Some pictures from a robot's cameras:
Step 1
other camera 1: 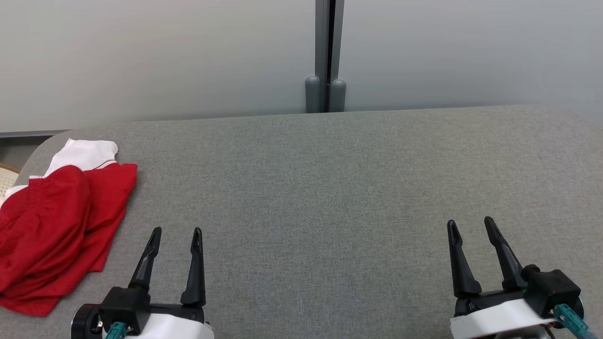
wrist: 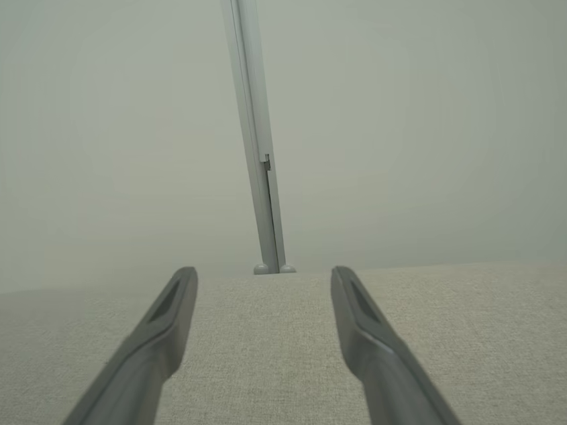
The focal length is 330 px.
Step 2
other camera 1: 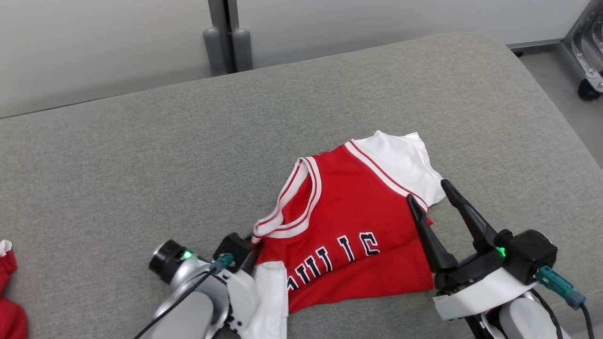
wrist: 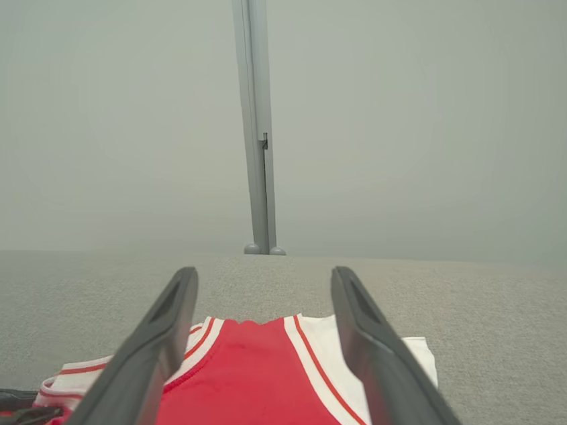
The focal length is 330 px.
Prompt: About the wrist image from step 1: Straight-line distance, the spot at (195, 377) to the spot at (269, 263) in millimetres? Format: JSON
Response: {"result_mm": 547}

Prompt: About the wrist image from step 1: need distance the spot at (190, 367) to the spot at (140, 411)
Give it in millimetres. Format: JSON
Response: {"result_mm": 258}

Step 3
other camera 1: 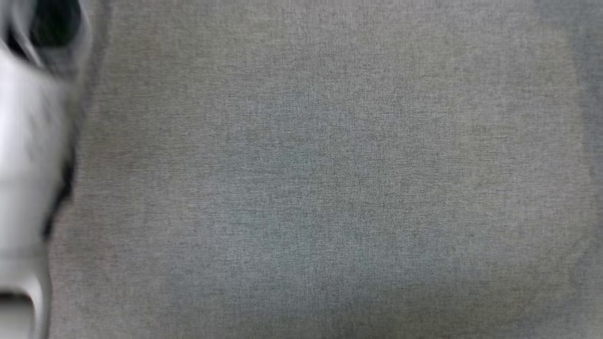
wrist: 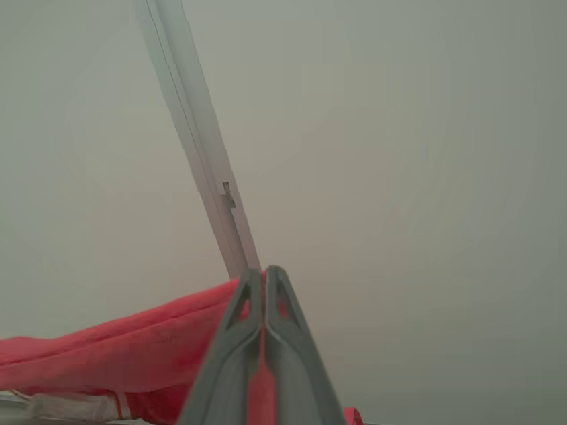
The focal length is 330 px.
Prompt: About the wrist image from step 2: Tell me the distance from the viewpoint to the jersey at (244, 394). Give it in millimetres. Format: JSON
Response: {"result_mm": 231}

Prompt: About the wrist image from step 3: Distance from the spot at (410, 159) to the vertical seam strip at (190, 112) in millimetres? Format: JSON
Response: {"result_mm": 269}

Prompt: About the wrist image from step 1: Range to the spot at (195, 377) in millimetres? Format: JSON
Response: {"result_mm": 276}

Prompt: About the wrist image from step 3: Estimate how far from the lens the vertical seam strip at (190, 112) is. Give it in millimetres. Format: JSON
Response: {"result_mm": 430}

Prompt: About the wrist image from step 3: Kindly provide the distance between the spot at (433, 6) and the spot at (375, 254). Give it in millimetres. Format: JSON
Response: {"result_mm": 250}

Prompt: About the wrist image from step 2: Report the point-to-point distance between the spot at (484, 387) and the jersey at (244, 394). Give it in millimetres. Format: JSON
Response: {"result_mm": 181}

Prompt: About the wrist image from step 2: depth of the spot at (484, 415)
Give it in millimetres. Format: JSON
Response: {"result_mm": 225}

